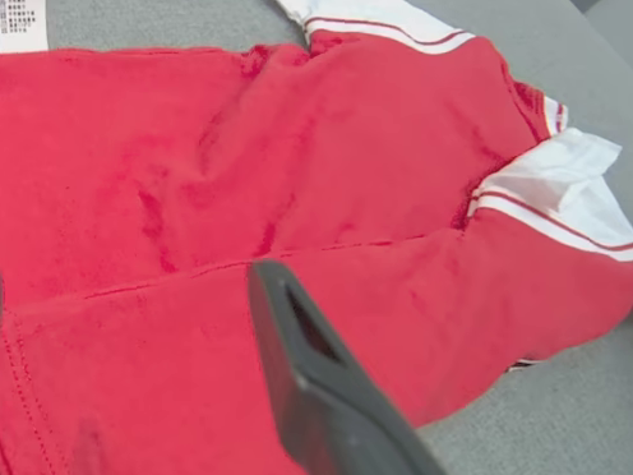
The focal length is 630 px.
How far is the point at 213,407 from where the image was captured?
23.3cm

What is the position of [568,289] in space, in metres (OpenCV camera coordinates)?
(0.122, 0.025, 0.362)

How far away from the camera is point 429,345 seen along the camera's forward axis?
0.297m

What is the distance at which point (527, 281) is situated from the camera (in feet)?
1.144

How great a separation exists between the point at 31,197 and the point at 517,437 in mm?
250

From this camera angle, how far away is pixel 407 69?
0.411m

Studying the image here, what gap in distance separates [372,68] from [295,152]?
0.095m

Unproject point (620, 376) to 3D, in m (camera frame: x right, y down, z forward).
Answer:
(0.164, 0.076, 0.409)

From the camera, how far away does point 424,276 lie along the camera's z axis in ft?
1.030

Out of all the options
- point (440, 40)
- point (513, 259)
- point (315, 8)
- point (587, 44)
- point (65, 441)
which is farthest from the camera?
point (587, 44)

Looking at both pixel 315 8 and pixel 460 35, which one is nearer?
pixel 315 8

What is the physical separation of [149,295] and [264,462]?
7.1 cm

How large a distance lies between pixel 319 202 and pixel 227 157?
49 millimetres

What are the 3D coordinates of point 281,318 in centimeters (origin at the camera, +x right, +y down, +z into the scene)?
(-0.5, 1.1, 9.1)

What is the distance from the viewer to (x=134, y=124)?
28.2 cm

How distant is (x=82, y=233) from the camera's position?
0.241 m

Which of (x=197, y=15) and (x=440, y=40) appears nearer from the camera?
(x=197, y=15)

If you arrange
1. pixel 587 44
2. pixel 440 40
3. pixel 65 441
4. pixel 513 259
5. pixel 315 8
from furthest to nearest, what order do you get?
pixel 587 44 → pixel 440 40 → pixel 315 8 → pixel 513 259 → pixel 65 441

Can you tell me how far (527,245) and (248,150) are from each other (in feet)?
0.508

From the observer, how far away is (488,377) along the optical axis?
0.317 meters

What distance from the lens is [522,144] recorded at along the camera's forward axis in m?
0.443

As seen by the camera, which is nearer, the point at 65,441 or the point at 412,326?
the point at 65,441

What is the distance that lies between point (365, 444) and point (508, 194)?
32.6 centimetres
